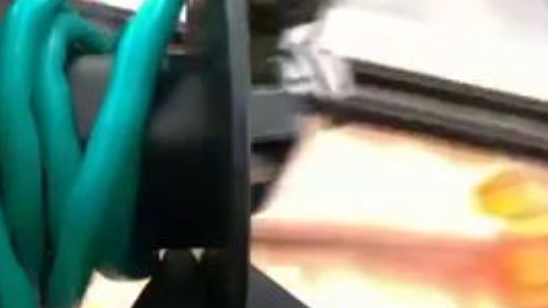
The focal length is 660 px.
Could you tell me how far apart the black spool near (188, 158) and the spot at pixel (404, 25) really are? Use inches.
Around 25.9 in.
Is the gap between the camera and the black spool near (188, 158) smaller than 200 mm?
Yep.
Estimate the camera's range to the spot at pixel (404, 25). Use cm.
It's roughly 73.0 cm from the lens.
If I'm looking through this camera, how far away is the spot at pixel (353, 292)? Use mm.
It's roughly 462 mm from the lens.
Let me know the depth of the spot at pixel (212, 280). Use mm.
Looks like 88 mm.
